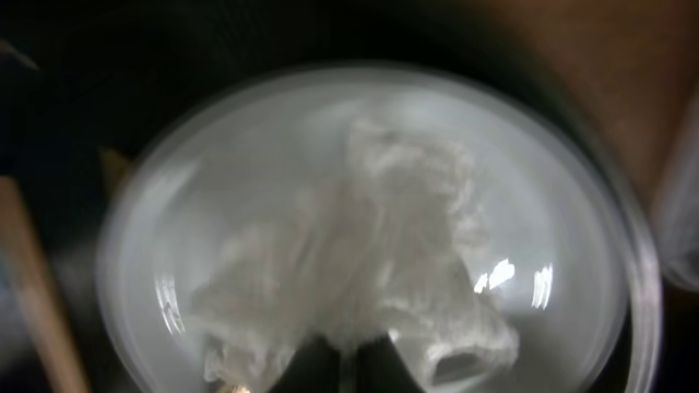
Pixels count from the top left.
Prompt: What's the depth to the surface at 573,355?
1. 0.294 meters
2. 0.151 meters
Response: 2.

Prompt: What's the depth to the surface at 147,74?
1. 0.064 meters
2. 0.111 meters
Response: 2.

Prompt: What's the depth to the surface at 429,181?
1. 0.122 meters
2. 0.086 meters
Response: 1.

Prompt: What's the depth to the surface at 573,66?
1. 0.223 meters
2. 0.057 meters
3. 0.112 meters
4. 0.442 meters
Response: 3.

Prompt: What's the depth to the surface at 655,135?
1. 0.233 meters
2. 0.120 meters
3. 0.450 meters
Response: 2.

